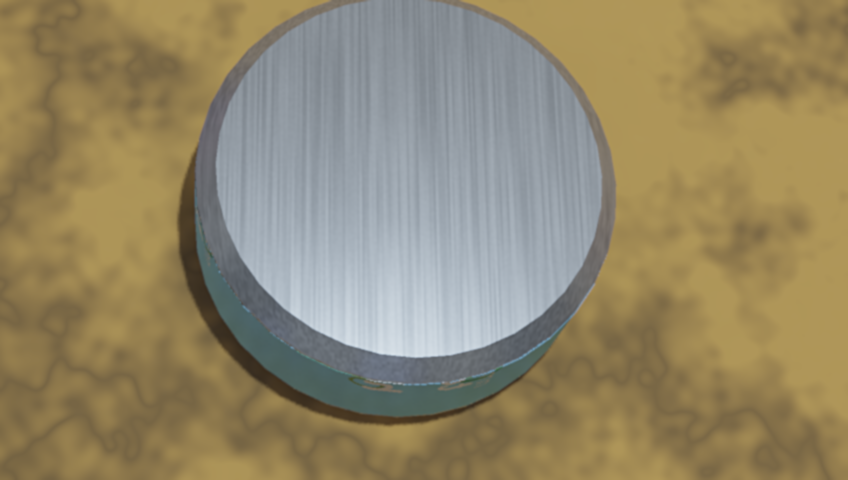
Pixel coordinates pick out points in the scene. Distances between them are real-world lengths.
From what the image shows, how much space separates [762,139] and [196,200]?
13.6 centimetres

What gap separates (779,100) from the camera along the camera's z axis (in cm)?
36.2

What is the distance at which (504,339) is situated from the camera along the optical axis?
295 millimetres

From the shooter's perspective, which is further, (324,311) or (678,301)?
(678,301)

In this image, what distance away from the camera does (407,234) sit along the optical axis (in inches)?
11.79

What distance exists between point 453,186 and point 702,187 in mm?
74

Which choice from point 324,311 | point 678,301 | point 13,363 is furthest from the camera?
point 678,301

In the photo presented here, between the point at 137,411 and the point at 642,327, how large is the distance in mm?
110

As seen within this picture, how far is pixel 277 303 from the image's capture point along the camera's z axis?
0.291 m

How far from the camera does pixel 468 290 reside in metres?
0.297

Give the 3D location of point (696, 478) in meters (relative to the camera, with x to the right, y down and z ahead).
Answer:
(0.058, 0.051, 0.327)

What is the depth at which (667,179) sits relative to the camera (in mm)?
350

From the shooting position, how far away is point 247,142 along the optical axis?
30.2 cm

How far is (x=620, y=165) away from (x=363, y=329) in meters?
0.088

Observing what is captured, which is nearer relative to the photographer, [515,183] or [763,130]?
[515,183]

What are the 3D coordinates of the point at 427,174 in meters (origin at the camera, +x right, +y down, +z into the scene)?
(0.001, -0.013, 0.304)

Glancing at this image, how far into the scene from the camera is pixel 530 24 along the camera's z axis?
1.180 ft
